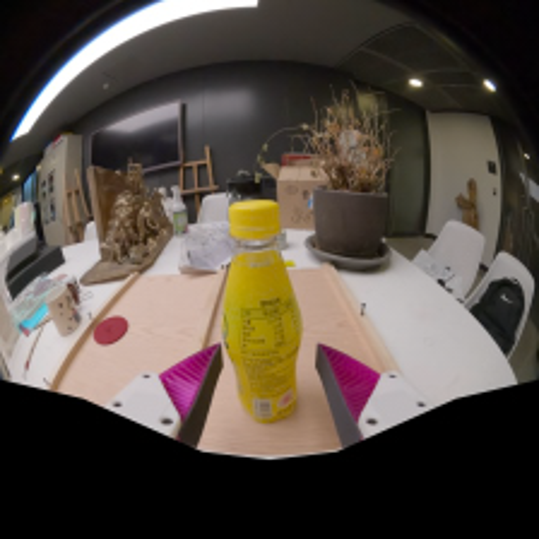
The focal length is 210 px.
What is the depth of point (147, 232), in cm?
71.1
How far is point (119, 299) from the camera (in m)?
0.427
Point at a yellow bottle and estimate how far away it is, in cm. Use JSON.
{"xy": [263, 326], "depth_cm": 13.2}
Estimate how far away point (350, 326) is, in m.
0.340
